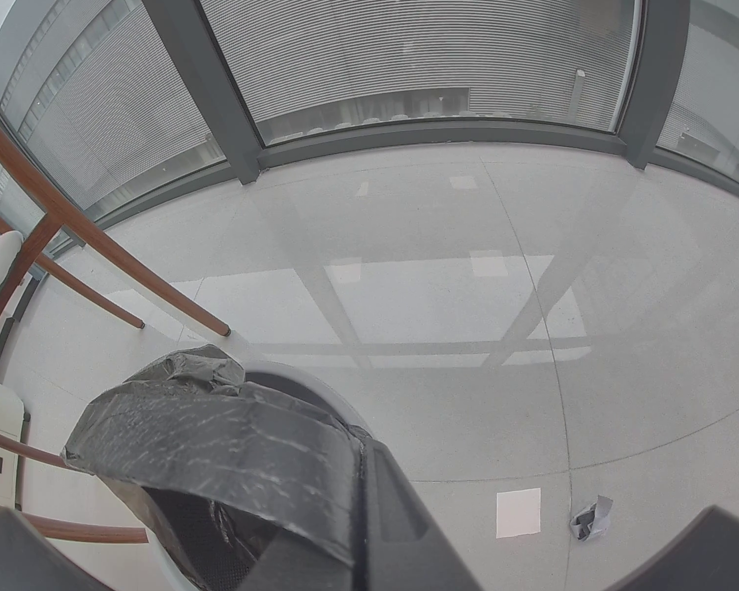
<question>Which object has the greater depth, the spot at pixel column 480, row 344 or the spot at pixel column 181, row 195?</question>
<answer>spot at pixel column 181, row 195</answer>
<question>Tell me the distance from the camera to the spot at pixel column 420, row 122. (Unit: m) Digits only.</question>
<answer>0.713</answer>
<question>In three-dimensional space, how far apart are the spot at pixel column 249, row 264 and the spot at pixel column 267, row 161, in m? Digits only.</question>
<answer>0.461</answer>
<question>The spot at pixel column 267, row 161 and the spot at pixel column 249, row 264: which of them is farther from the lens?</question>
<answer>spot at pixel column 267, row 161</answer>
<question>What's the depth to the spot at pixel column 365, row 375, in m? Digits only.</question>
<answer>0.377</answer>
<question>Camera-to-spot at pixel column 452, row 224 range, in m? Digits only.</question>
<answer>0.514</answer>
